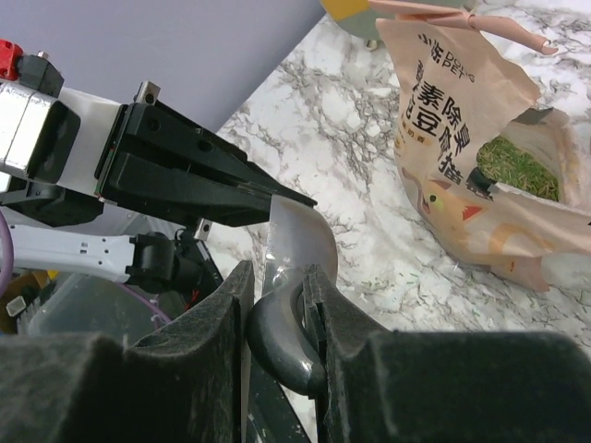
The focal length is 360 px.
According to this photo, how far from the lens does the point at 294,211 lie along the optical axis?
7.48 inches

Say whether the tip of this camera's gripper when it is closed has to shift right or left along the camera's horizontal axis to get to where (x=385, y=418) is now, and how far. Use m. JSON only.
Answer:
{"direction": "right", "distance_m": 0.017}

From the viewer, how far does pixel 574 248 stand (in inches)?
11.01

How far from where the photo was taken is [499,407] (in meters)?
0.030

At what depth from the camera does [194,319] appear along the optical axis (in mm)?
88

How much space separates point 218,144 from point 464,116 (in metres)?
0.197

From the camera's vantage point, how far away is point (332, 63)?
672mm

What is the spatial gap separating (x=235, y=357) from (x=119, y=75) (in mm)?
701

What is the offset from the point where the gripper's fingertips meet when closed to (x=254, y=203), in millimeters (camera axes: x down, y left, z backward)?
(-31, 21, -84)

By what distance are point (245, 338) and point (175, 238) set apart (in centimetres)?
65.3

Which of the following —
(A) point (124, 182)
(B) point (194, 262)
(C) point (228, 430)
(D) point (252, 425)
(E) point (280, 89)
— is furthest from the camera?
(E) point (280, 89)

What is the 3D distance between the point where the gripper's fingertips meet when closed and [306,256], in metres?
0.037

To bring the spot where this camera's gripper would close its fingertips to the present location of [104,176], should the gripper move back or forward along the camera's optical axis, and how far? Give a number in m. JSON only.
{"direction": "forward", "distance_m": 0.057}

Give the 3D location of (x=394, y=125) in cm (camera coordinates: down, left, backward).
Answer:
(-15.2, -15.1, -56.3)

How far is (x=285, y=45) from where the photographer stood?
0.769 metres

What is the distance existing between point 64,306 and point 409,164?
86.6 cm

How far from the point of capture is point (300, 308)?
5.10 inches

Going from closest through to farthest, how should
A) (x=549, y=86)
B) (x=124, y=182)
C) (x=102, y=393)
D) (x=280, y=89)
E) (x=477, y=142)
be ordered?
(x=102, y=393), (x=124, y=182), (x=477, y=142), (x=549, y=86), (x=280, y=89)

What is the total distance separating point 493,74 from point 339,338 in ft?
0.800

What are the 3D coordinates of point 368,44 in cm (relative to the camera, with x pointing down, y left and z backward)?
(-31.2, -12.6, -63.2)

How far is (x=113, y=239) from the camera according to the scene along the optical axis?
0.537m

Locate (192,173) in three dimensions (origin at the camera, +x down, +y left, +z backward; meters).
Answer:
(-0.030, 0.065, -0.224)

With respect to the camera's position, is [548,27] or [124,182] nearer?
[124,182]

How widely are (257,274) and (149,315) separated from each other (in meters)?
0.259

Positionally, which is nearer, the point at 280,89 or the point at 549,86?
the point at 549,86

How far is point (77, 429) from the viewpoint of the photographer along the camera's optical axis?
31mm
